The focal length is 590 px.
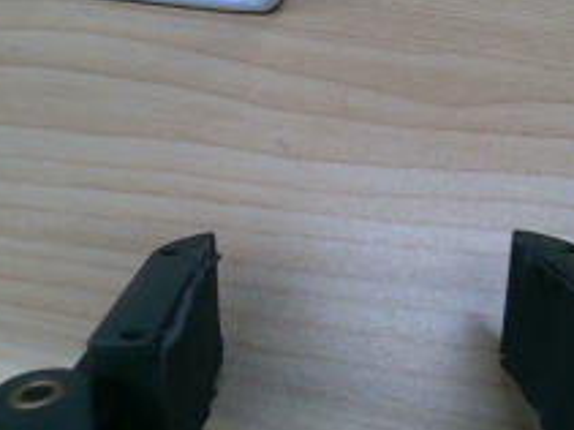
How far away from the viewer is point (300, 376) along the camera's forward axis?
4.19 inches

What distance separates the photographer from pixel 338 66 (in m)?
0.149

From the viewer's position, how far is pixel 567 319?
0.073m

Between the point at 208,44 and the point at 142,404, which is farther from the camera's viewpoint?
the point at 208,44

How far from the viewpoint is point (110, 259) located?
12.1 centimetres

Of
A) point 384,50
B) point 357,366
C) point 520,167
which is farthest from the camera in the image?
point 384,50

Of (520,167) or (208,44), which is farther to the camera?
(208,44)

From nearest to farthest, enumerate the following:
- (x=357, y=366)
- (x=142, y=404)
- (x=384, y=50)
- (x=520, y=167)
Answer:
1. (x=142, y=404)
2. (x=357, y=366)
3. (x=520, y=167)
4. (x=384, y=50)

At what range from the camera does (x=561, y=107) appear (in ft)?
0.459

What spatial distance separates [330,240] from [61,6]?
103 mm

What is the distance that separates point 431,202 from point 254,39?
65mm

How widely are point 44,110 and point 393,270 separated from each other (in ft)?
0.296

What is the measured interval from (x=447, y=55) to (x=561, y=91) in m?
0.029

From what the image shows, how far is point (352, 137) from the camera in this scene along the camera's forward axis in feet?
0.448

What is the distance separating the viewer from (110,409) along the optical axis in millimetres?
66

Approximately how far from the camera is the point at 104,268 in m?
0.120

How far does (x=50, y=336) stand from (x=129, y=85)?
0.065 m

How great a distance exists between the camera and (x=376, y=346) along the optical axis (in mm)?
109

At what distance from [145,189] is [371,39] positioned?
0.230 feet

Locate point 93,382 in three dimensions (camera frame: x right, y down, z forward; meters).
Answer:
(-0.021, 0.019, 0.066)

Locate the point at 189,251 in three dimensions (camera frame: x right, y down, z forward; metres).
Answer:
(-0.014, 0.005, 0.088)

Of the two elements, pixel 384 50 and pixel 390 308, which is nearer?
pixel 390 308

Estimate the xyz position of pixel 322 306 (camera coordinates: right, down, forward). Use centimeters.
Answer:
(0.7, 1.8, 11.4)
